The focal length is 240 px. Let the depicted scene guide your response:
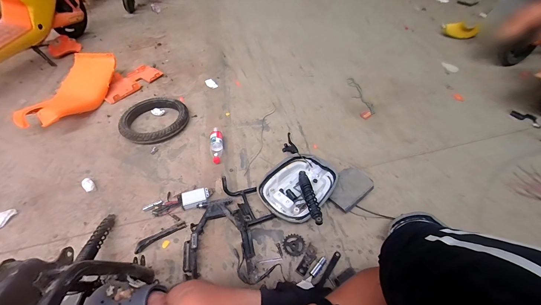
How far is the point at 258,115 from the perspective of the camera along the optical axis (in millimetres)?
1418

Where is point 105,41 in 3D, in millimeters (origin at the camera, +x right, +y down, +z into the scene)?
(-1350, -904, 1973)

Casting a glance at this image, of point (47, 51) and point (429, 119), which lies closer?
point (429, 119)

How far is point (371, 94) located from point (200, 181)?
1.119m

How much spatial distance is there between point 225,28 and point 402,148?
1.795 metres

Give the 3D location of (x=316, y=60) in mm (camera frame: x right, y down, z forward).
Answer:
(323, -655, 1712)

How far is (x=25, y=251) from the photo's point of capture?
88.5 cm

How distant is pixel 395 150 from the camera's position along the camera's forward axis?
117.5 centimetres

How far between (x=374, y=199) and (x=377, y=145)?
292 mm

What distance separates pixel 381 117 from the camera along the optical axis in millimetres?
1343

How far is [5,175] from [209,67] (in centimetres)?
121.8

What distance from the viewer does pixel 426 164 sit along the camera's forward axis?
3.619 ft

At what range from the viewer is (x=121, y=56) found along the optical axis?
181.4cm

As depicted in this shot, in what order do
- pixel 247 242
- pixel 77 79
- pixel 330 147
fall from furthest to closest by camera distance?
pixel 77 79, pixel 330 147, pixel 247 242

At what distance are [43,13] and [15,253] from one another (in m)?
1.667

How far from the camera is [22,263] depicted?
471 millimetres

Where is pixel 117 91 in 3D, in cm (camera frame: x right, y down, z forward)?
(-96.4, -38.6, 152.5)

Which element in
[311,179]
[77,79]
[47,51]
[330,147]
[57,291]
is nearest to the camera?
[57,291]

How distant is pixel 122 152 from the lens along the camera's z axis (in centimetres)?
119.2

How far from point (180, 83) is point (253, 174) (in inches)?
35.45

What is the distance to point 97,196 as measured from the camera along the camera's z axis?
1.046 metres

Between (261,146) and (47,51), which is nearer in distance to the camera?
(261,146)

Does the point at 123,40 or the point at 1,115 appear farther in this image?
the point at 123,40
